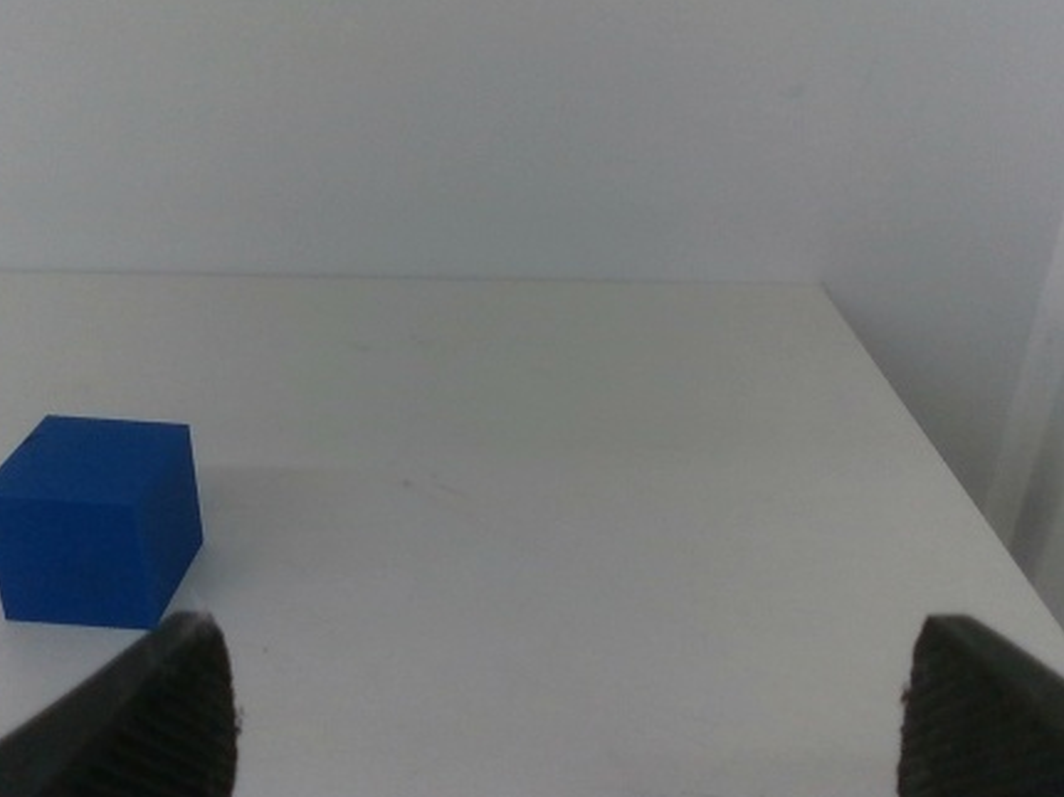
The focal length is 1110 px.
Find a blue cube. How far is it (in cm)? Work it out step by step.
Location: (90, 492)
Endpoints: (83, 622), (96, 420)
Size in the image = sqrt((96 - 83)**2 + (622 - 420)**2) = 202 px
Actual size ~ 6.9 cm
Depth = focal length * actual size / size in the image = 1110 * 6.9 / 202 = 37.9 cm
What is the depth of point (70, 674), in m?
0.35
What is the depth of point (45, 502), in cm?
34.9
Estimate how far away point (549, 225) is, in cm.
63.7
